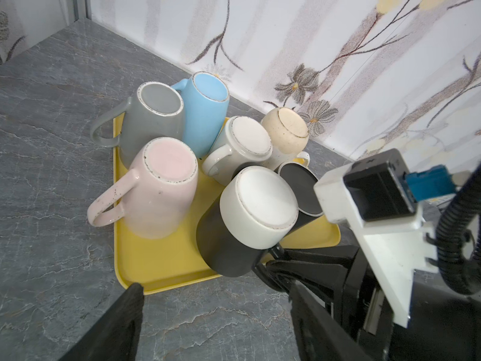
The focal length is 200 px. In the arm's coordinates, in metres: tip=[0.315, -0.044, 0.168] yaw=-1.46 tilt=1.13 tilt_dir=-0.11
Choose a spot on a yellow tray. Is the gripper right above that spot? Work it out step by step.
Yellow tray: at (164, 263)
Going straight down, the gripper lands at: (154, 315)
Error right in the image ≈ 0.003 m
Error up in the image ≈ 0.048 m
Image right, in the arm's axes = (cos(yaw), sin(yaw)) = (cos(-1.46), sin(-1.46)) = (0.111, -0.994)
Image up, in the arm's axes = (-sin(yaw), cos(yaw)) = (0.994, 0.111)
Move = error right * image right + error up * image up = 0.003 * (0.111, -0.994) + 0.048 * (0.994, 0.111) = (0.048, 0.002) m
New position = tip + move = (0.315, -0.044) + (0.048, 0.002) = (0.363, -0.042) m
Length of the move = sqrt(0.048^2 + 0.002^2) = 0.048 m
Lined up (within 0.02 m)? 0.048 >= 0.02, so no
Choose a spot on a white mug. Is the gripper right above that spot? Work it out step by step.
White mug: at (243, 144)
Going straight down, the gripper lands at: (154, 315)
Error right in the image ≈ 0.075 m
Error up in the image ≈ 0.187 m
Image right, in the arm's axes = (cos(yaw), sin(yaw)) = (cos(-1.46), sin(-1.46)) = (0.111, -0.994)
Image up, in the arm's axes = (-sin(yaw), cos(yaw)) = (0.994, 0.111)
Move = error right * image right + error up * image up = 0.075 * (0.111, -0.994) + 0.187 * (0.994, 0.111) = (0.194, -0.054) m
New position = tip + move = (0.315, -0.044) + (0.194, -0.054) = (0.509, -0.098) m
Length of the move = sqrt(0.194^2 + (-0.054)^2) = 0.201 m
Lined up (within 0.02 m)? 0.201 >= 0.02, so no
